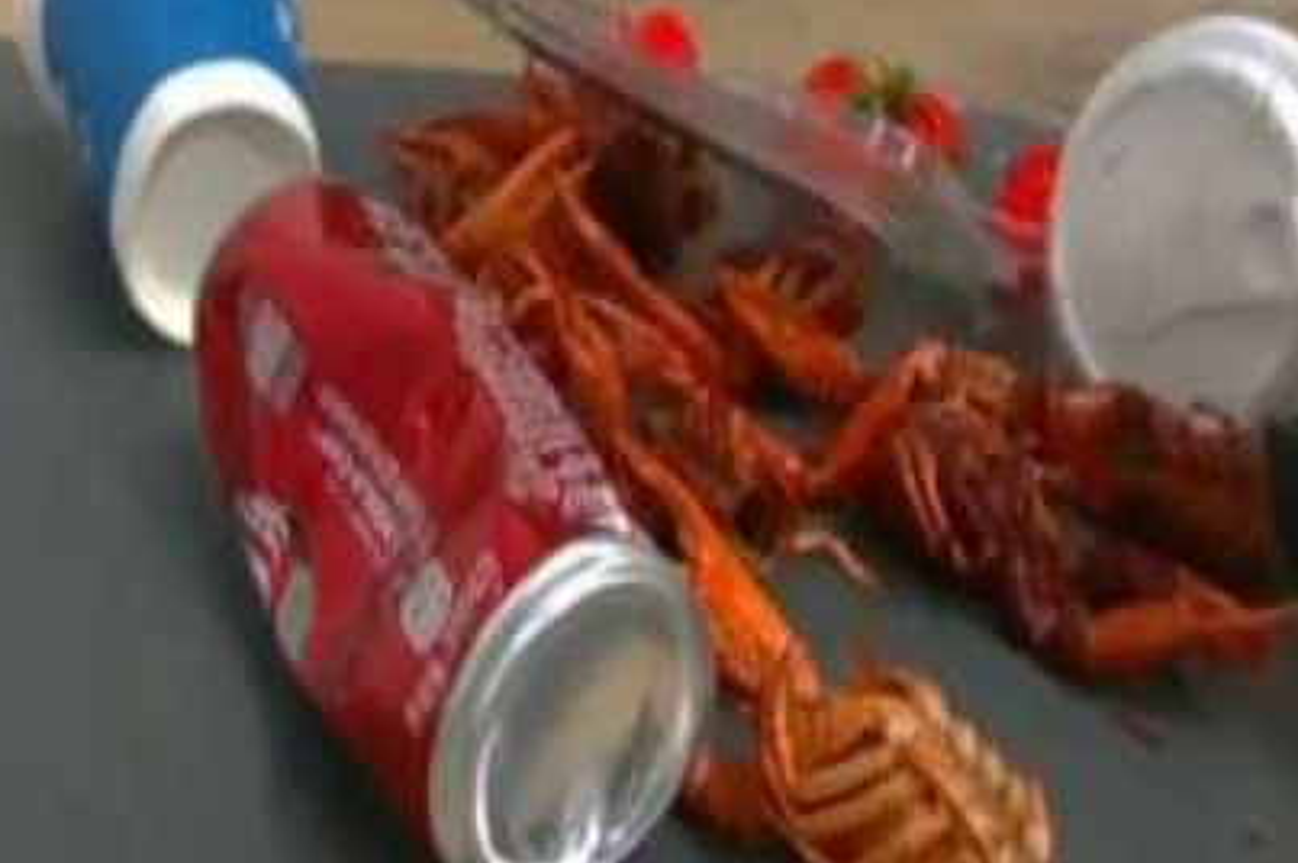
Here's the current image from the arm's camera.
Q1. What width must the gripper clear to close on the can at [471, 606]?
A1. 6.9 centimetres

